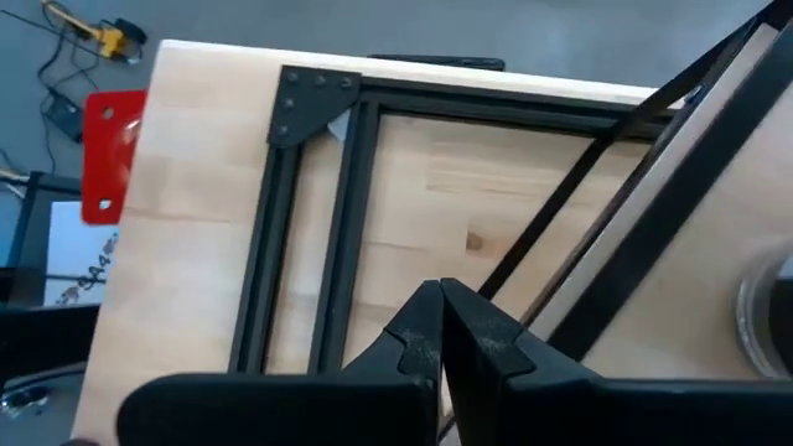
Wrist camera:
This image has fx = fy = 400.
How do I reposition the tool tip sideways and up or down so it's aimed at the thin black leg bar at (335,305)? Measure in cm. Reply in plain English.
5.6 cm to the left and 9.5 cm down.

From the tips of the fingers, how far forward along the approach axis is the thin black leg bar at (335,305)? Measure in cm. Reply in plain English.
Estimated 15.2 cm.

